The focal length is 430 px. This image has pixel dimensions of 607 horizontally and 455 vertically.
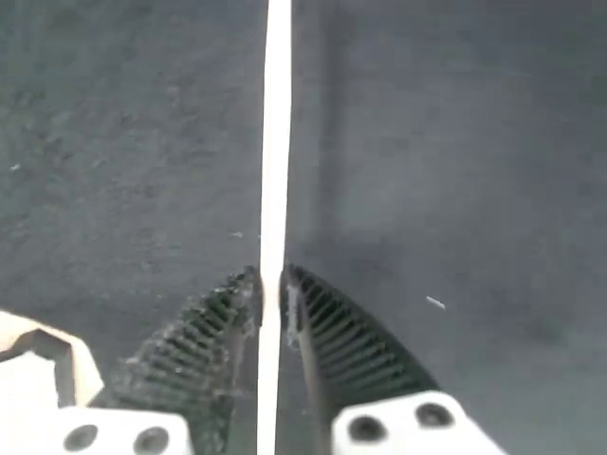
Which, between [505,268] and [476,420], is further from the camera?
[476,420]

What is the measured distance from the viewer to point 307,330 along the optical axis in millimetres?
102

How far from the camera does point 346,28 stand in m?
0.115

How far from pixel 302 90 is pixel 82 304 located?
0.323 feet

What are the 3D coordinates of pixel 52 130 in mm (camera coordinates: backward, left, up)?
(-117, 66, 25)

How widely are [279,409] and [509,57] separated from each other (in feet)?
0.479

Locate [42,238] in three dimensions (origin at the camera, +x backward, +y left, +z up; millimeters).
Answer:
(-130, 77, -5)

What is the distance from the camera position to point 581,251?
0.157m

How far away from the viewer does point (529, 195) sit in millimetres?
144

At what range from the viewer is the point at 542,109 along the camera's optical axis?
131 millimetres

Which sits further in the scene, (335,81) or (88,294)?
(88,294)

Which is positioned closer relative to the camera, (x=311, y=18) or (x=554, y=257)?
(x=311, y=18)

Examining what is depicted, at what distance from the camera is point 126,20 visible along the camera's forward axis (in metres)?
0.108

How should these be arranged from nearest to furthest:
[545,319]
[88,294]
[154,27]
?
[154,27], [88,294], [545,319]

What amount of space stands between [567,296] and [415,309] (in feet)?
0.195

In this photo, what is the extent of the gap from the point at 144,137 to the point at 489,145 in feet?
0.340

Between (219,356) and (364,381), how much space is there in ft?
0.104

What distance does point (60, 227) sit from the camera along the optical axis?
0.130m

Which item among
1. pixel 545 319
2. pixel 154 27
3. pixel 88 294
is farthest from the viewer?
pixel 545 319

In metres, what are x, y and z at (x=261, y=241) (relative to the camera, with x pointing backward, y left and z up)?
(-0.138, 0.012, -0.006)

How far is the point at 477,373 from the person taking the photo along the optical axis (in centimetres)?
17.8

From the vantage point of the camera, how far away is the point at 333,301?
111mm

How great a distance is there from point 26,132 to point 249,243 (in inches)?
2.73
